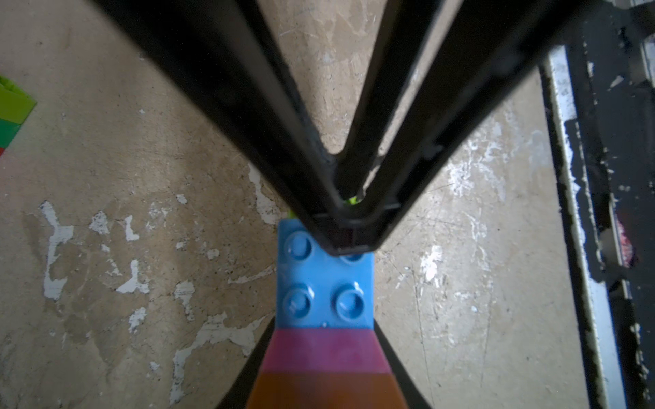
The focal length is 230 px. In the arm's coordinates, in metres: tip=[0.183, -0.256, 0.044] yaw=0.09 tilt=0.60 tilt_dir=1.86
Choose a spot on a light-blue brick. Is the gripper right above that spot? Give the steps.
Light-blue brick: at (326, 284)
Spot straight below the gripper: (334, 301)
Gap right in the image ≈ 0.004 m
Gap up in the image ≈ 0.023 m
Image right, in the arm's axes = (cos(yaw), sin(yaw)) = (cos(0.09), sin(0.09)) = (0.996, 0.090)
Image up, in the arm's axes = (-sin(yaw), cos(yaw)) = (-0.090, 0.996)
Move = gap right · image right + gap up · image up = 0.004 · (0.996, 0.090) + 0.023 · (-0.090, 0.996) = (0.002, 0.023) m
Goal = tip + move = (0.183, -0.256) + (0.002, 0.023) = (0.185, -0.233) m
Distance to move = √(0.002² + 0.023²) = 0.023 m
Lined up (within 0.02 m)? 0.023 ≥ 0.02, so no
